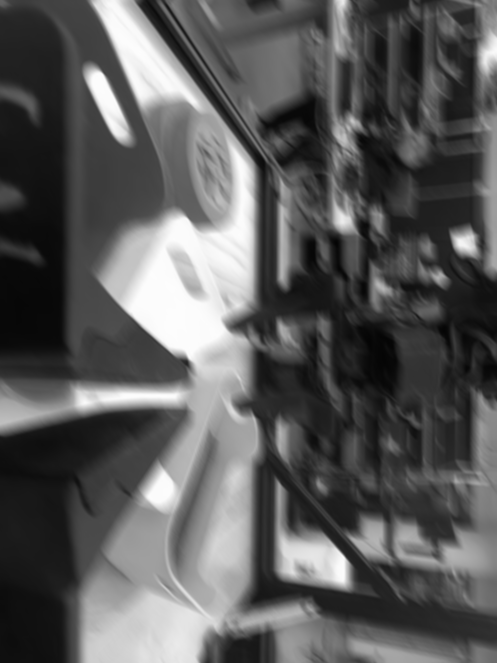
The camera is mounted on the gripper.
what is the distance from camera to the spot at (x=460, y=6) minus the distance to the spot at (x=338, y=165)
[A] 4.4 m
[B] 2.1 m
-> B
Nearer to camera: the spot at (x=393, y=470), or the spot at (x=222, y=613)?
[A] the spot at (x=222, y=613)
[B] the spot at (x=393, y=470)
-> A
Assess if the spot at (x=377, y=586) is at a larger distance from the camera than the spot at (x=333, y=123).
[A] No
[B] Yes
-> A
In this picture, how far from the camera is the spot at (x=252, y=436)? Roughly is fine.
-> 0.5 m
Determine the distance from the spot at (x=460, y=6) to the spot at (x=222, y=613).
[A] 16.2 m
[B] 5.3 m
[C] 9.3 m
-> B
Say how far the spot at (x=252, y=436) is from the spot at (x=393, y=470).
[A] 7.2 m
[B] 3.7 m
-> B
